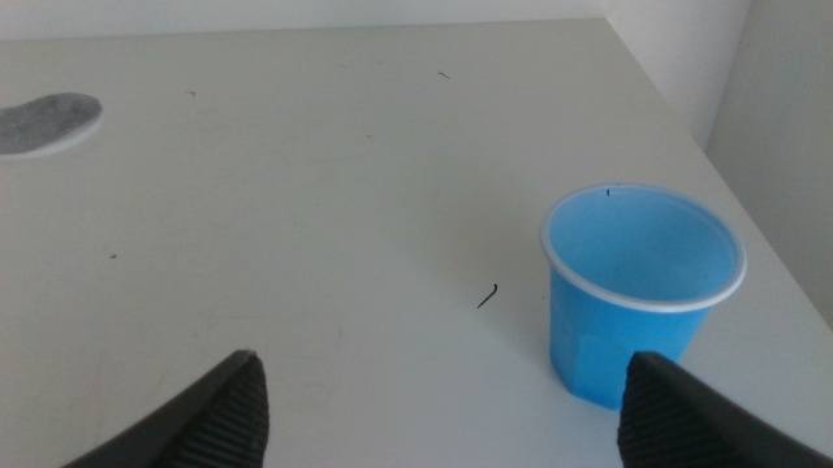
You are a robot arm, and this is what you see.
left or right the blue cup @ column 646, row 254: Right
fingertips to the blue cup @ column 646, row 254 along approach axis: 13 cm
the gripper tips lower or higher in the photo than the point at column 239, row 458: Higher
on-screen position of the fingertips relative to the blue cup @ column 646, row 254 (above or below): Below
